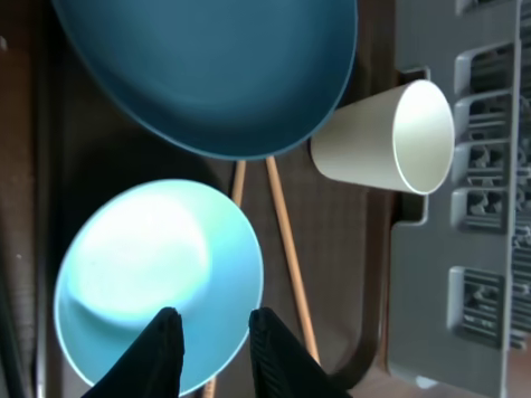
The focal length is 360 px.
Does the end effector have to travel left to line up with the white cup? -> no
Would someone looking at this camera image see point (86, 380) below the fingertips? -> yes
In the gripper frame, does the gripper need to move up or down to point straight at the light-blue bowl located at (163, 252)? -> down
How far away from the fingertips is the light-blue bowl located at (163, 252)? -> 14 centimetres
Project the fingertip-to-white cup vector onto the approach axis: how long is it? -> 15 centimetres
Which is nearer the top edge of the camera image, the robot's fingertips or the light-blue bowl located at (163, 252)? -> the light-blue bowl located at (163, 252)
